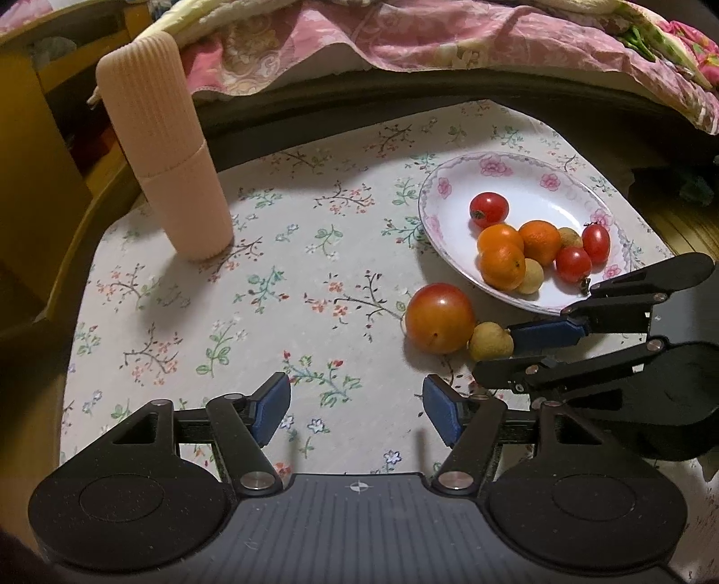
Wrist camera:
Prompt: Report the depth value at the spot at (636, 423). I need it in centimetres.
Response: 7.6 centimetres.

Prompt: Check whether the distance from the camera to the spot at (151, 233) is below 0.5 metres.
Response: Yes.

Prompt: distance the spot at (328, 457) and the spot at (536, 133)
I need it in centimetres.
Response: 44.1 centimetres.

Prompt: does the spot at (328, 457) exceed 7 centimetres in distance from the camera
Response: Yes.

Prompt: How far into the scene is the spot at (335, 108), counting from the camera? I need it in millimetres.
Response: 315 millimetres.

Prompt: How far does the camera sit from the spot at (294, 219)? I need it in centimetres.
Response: 29.4 centimetres.

